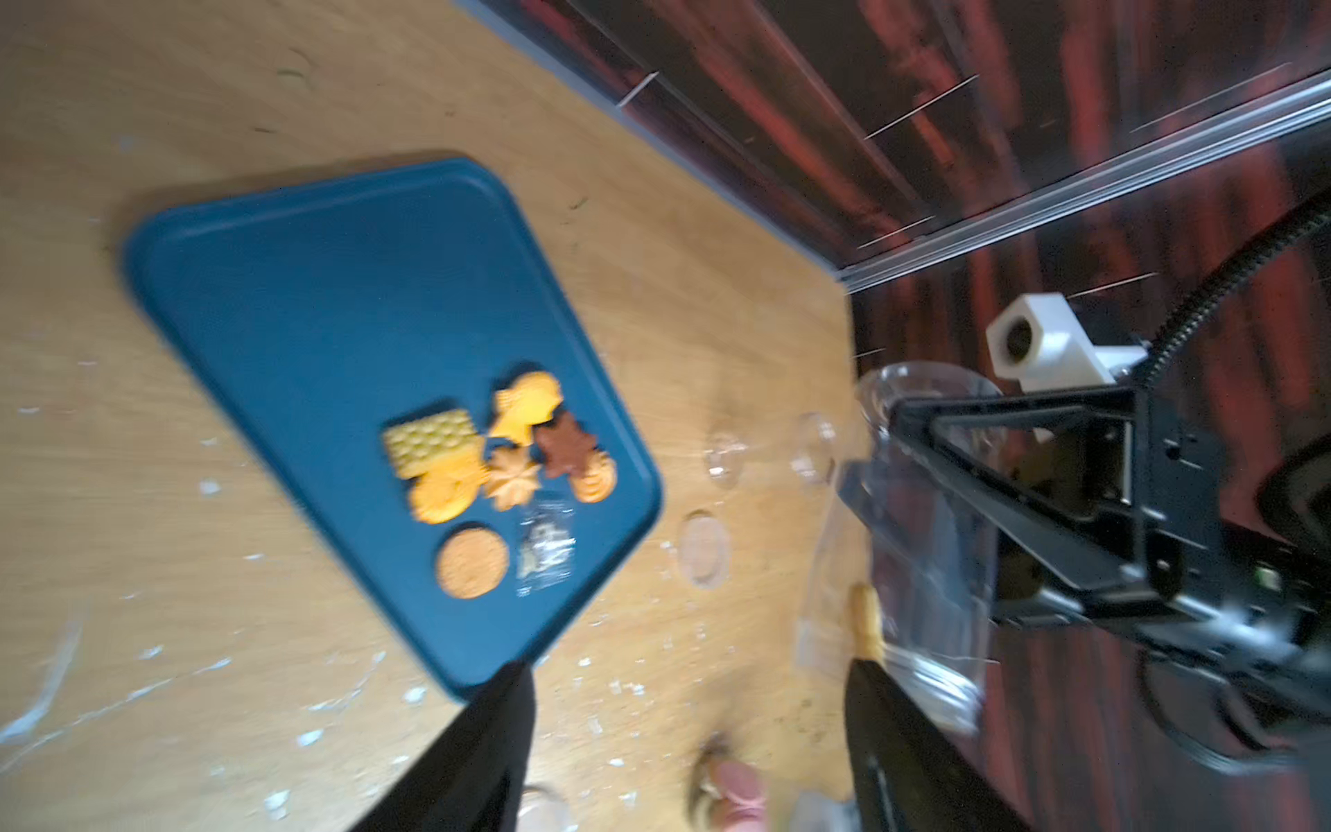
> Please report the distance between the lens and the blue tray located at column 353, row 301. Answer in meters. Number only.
0.286
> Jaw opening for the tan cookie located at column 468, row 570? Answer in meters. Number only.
0.045
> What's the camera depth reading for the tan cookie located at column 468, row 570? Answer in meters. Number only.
0.305
